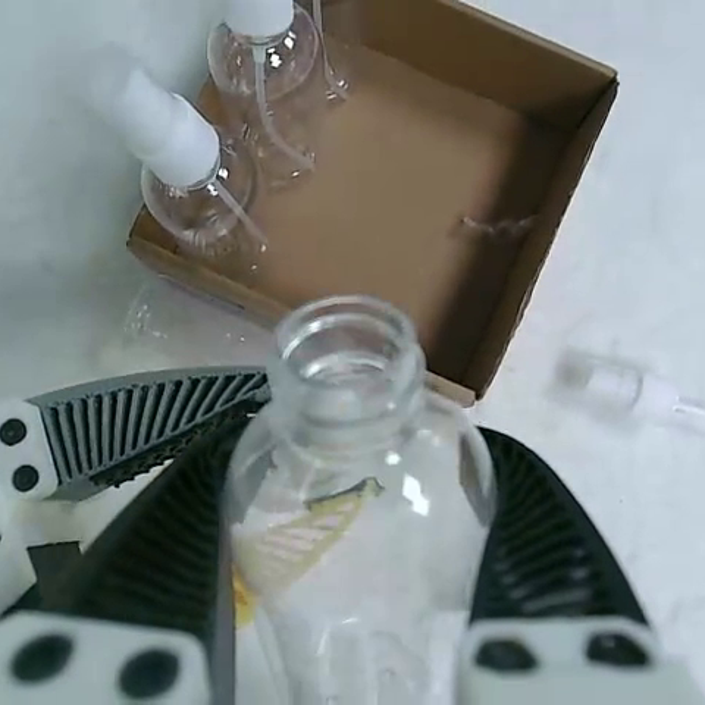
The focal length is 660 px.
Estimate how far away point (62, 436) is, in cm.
14.9
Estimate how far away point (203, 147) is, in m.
0.20
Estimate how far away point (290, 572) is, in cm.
11.6
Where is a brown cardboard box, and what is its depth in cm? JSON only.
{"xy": [473, 118], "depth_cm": 32.0}
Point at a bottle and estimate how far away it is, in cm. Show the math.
Location: (359, 495)
Endpoints: (225, 500), (492, 500)
Size in pixels = 492 - 225 = 267 px
True size ≈ 4.5 cm
Distance = focal length * true size / size in pixels = 660 * 4.5 / 267 = 11.1 cm
